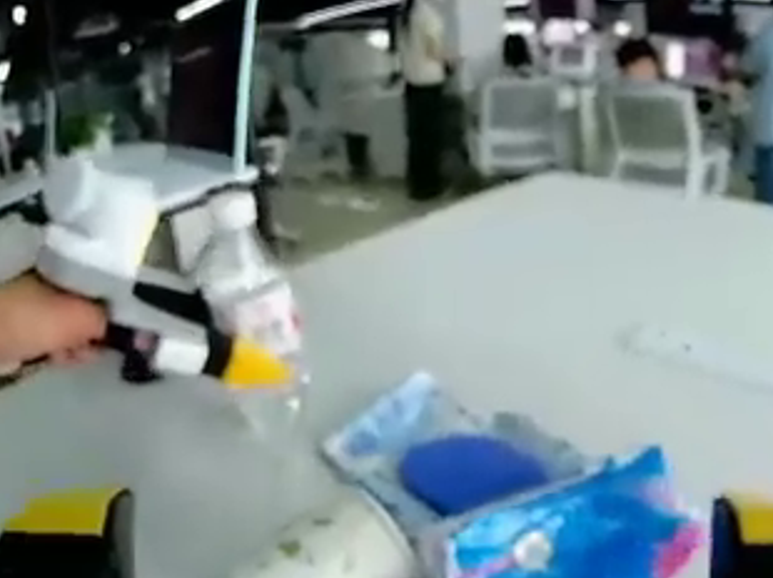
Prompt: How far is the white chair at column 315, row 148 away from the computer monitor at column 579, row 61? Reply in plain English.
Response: Taking depth into account, the white chair at column 315, row 148 and the computer monitor at column 579, row 61 are 2403 mm apart.

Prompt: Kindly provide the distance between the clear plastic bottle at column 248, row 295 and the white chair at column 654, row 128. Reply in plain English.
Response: The Euclidean distance from the clear plastic bottle at column 248, row 295 to the white chair at column 654, row 128 measures 2349 mm.

